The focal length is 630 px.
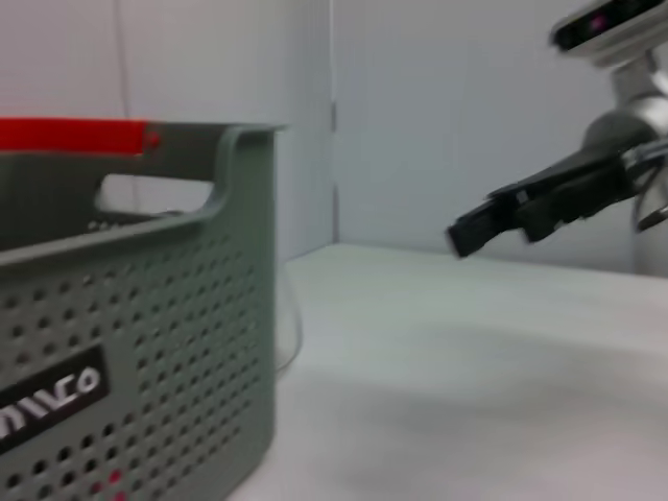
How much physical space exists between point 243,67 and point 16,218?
1.100ft

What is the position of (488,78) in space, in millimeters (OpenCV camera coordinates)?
(203, -222, 805)

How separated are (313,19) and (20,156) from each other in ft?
1.58

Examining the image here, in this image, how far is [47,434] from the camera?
0.740 ft

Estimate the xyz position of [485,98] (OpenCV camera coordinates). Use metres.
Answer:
(0.201, -0.199, 0.812)

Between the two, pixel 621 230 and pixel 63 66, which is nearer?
pixel 63 66

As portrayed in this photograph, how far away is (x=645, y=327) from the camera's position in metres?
0.59

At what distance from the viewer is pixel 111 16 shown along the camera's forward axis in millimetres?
543

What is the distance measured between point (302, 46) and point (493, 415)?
1.819ft

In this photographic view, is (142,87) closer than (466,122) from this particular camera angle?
Yes

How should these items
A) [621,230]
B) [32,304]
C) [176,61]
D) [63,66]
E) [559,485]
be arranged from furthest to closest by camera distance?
1. [621,230]
2. [176,61]
3. [63,66]
4. [559,485]
5. [32,304]

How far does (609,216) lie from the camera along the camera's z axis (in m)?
0.79

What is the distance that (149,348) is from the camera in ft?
0.87

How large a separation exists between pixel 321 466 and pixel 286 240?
1.596ft

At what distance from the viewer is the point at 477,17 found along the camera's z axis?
79.5 centimetres

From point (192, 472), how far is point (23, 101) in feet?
1.07

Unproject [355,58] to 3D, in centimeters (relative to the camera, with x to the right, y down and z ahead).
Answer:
(3.8, -26.8, 87.1)

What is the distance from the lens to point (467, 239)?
0.36 meters

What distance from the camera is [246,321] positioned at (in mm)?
329

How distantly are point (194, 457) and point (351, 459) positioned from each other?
0.11 metres

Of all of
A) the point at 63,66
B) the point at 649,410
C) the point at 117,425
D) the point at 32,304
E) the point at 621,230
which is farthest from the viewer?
the point at 621,230

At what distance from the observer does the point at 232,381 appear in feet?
1.06

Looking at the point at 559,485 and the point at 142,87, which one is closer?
the point at 559,485
